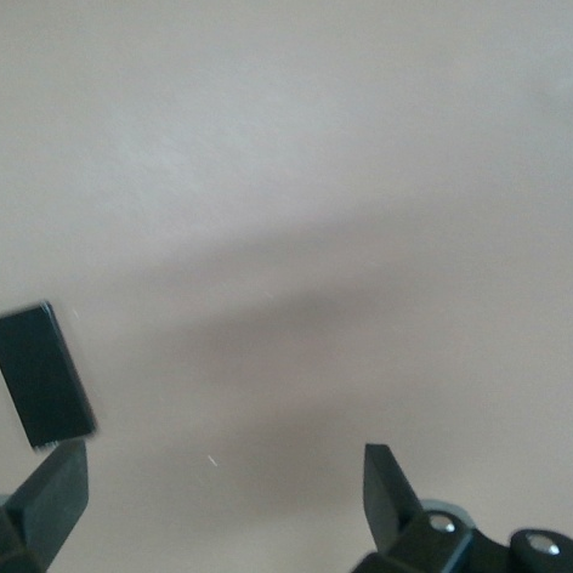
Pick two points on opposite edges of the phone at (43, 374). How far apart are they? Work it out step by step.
Physical size ≈ 7.7 cm
Edges: (9, 388), (73, 363)
Size in pixels = √((73 - 9)² + (388 - 363)²) = 69 px
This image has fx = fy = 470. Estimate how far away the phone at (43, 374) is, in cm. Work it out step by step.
Distance = focal length × physical size / size in pixels = 470 × 7.7 / 69 = 52.4 cm
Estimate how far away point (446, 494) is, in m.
0.56
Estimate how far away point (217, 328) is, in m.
0.52
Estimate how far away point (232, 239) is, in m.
0.50
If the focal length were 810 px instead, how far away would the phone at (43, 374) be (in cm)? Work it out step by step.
Distance = focal length × physical size / size in pixels = 810 × 7.7 / 69 = 90.4 cm
